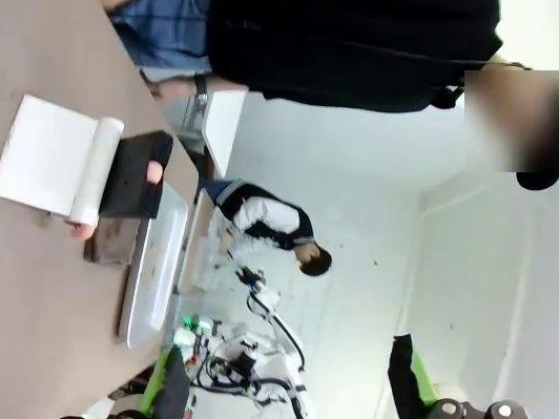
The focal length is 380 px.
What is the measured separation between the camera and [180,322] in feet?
6.737

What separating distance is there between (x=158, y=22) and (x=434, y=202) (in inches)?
139.81

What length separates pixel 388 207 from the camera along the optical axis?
3.872 meters

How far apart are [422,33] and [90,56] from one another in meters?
0.503

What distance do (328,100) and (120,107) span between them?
39.2 centimetres

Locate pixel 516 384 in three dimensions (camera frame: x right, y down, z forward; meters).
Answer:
(1.461, 1.038, 1.838)

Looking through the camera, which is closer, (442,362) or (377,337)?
(442,362)

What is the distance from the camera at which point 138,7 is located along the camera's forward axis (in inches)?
22.95

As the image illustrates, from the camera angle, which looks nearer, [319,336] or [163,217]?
[163,217]

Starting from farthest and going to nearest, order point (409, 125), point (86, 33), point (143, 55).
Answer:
point (409, 125)
point (143, 55)
point (86, 33)

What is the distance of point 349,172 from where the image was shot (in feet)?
12.865

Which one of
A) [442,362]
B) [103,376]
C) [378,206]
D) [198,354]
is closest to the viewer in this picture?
[103,376]

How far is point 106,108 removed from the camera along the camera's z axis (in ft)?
1.608

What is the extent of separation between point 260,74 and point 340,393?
3567 mm

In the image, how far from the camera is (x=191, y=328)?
2354mm

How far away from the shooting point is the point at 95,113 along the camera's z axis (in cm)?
46.3

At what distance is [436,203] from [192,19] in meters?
3.482

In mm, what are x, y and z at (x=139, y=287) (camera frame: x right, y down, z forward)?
(-304, 168, 779)

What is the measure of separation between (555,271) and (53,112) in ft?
7.933

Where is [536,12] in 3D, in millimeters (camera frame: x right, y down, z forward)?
(1510, -1163, 1657)

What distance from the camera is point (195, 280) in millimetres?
2164

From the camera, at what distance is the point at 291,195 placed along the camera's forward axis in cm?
384.8

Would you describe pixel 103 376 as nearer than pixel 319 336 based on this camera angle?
Yes
